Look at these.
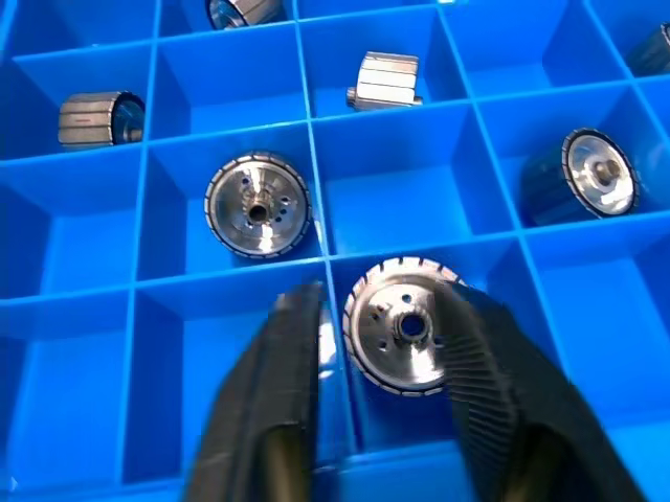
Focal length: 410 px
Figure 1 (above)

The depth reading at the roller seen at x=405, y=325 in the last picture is 12.4 cm.
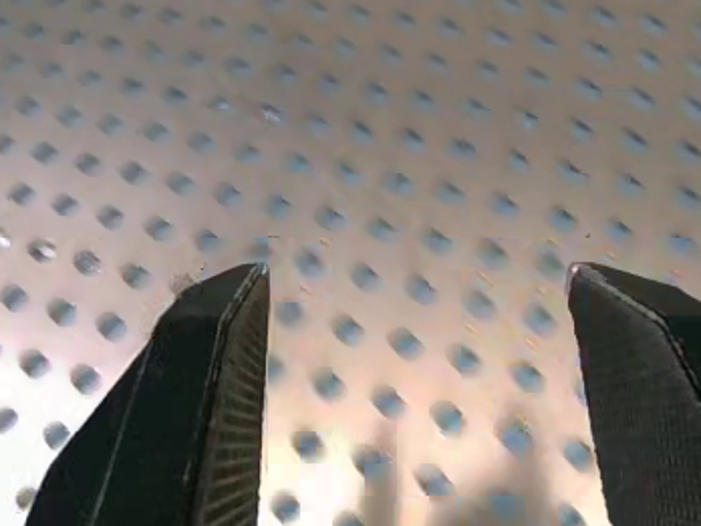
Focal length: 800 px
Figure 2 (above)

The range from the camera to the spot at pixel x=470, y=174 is 22.8 cm.
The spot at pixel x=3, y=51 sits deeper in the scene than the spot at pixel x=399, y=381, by 6.2 cm.
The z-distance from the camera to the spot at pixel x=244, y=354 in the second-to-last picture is 7.3 cm.
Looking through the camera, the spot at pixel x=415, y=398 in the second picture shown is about 19.9 cm away.
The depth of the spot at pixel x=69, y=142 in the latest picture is 24.3 cm.
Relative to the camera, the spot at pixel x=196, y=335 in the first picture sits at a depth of 15.0 cm.
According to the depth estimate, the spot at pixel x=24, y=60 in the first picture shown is 16.4 cm from the camera.
